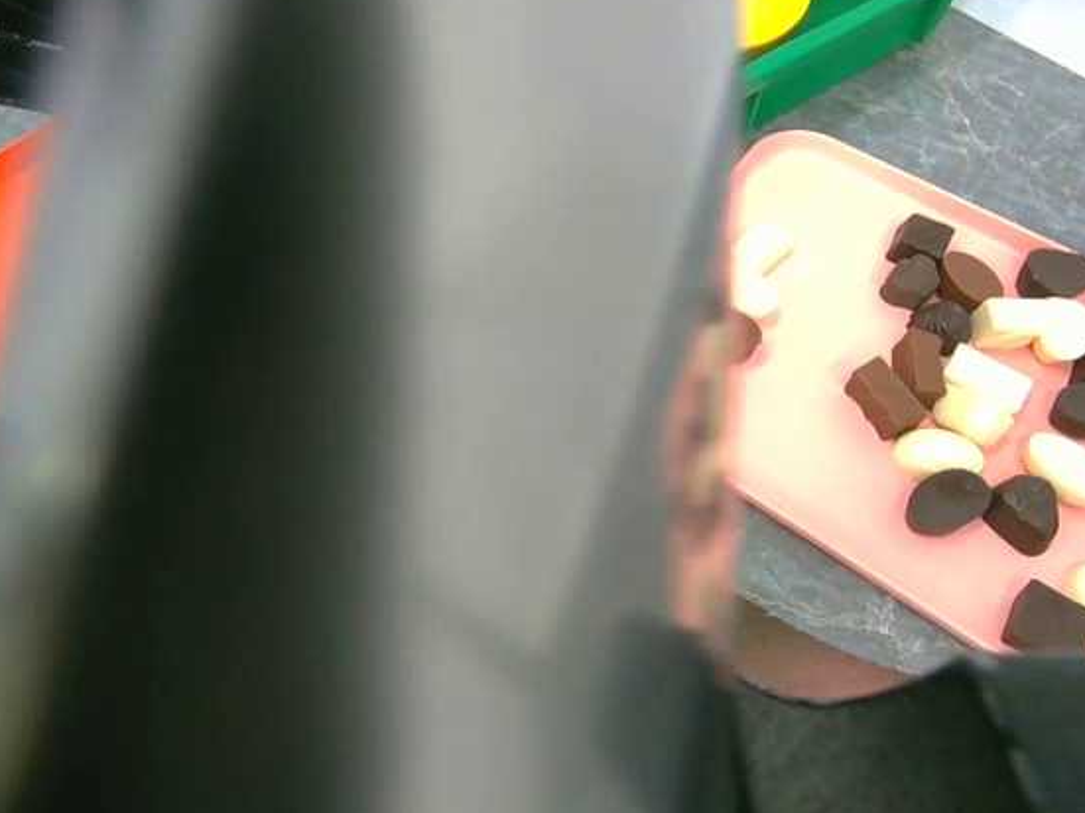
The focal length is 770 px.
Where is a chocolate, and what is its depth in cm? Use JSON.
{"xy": [1022, 512], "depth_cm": 32.7}
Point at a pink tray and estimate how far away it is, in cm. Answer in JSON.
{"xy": [812, 463], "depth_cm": 35.5}
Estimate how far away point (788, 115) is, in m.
0.463
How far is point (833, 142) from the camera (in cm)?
43.6
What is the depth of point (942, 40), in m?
0.495
